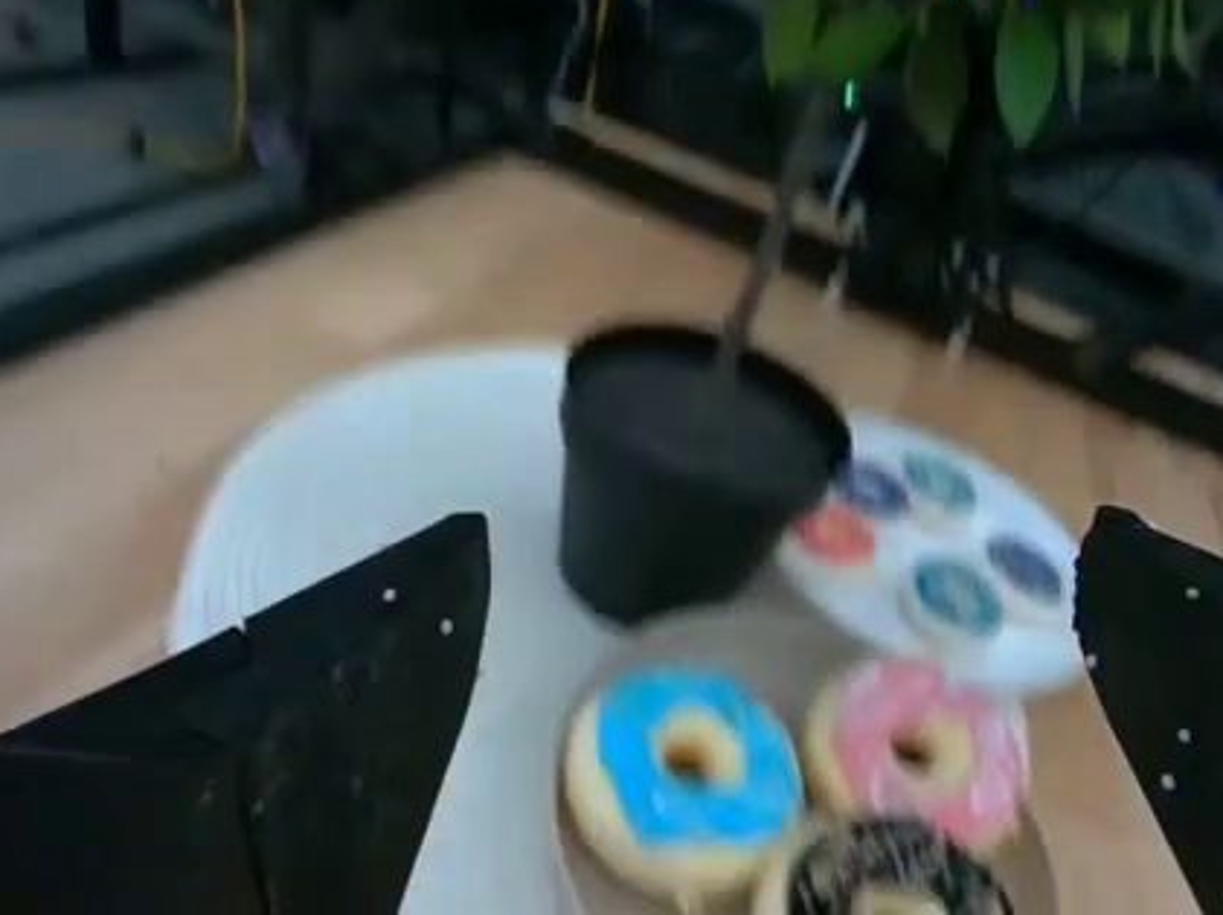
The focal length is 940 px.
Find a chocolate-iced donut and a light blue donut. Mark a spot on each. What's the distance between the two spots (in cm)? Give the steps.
Chocolate-iced donut: pixel (878, 867), depth ≈ 28.9 cm
Light blue donut: pixel (678, 811), depth ≈ 29.8 cm
Difference in the image plane ≈ 6.4 cm
Depth difference = 29.8 - 28.9 = 0.9 cm
Total distance = √(difference in the image plane² + depth difference²) = √(6.4² + 0.9²) = 6.5 cm
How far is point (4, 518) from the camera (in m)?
0.352
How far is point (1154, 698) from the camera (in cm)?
9.1
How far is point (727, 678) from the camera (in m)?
0.383
